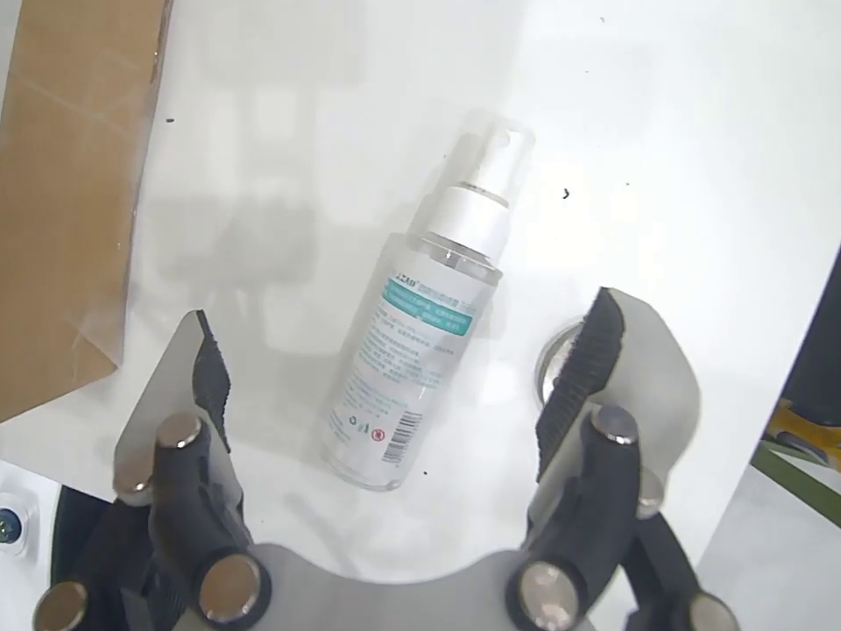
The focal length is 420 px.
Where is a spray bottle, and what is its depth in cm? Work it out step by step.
Location: (416, 350)
Opposite edges: (345, 478), (514, 126)
Apparent span = √((514 − 345)² + (478 − 126)²) = 390 px
Real span ≈ 15.0 cm
Depth = focal length × real span / apparent span = 420 × 15.0 / 390 = 16.2 cm
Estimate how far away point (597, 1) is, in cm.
16.0
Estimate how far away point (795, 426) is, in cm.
60.0
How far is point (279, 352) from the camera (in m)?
0.195
